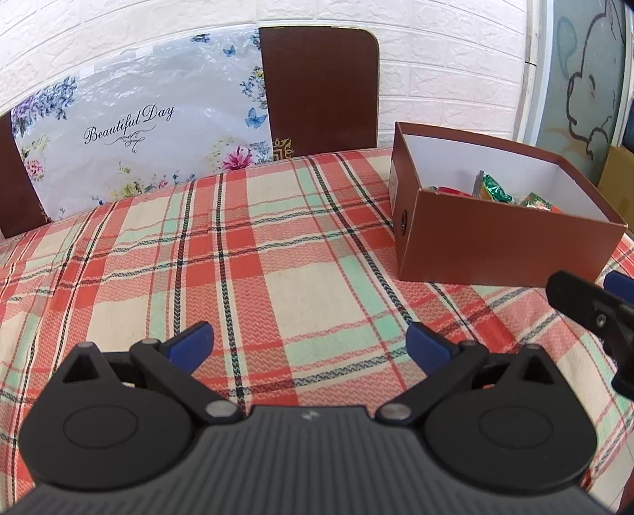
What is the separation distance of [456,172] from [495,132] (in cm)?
43.6

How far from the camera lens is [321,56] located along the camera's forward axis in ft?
1.337

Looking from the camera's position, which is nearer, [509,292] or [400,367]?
[400,367]

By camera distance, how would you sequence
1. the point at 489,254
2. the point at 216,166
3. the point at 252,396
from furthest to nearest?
the point at 216,166 > the point at 489,254 > the point at 252,396

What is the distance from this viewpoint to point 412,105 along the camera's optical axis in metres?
0.527

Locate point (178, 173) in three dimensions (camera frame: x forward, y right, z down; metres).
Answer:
(0.462, -0.224, -0.142)

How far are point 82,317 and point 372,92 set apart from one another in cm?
55.9

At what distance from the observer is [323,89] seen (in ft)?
1.461

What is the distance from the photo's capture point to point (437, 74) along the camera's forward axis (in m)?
0.490

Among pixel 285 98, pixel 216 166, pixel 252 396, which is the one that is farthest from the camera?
pixel 216 166

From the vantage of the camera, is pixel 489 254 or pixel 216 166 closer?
pixel 489 254

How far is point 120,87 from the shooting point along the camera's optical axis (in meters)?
0.337

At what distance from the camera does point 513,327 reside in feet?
0.726

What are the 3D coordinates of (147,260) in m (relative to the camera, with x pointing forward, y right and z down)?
(0.312, -0.189, 0.006)

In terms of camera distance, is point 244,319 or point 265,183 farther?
point 265,183

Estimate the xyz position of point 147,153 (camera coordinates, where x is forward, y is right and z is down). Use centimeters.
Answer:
(42.1, -27.0, -17.0)

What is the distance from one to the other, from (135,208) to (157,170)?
8.8cm

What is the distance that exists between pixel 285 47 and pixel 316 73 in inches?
2.78

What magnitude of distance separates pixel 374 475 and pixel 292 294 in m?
0.234

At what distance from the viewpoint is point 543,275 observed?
0.798ft

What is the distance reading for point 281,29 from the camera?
1.192 feet

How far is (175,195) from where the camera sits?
0.418 m

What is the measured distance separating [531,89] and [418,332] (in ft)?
2.769
